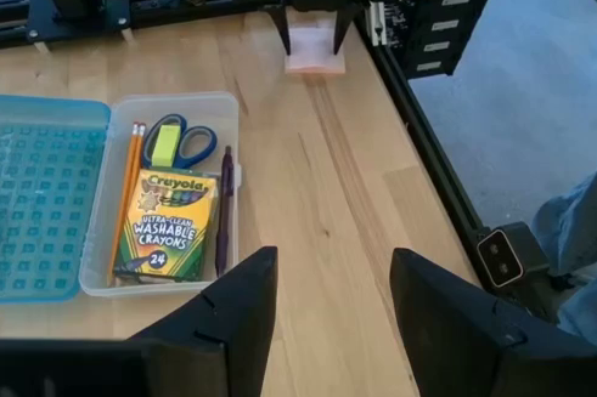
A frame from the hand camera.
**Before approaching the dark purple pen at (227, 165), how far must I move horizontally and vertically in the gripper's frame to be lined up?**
left by 3.3 inches; down by 1.9 inches

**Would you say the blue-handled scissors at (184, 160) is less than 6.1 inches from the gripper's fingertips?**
no

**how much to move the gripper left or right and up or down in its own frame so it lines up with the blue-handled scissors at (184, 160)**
left by 5.2 inches; down by 1.9 inches

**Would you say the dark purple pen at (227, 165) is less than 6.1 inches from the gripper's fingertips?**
no

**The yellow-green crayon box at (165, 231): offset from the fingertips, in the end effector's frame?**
left by 5.1 inches; down by 3.5 inches; forward by 8.5 inches

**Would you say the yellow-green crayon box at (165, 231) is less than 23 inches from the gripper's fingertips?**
yes

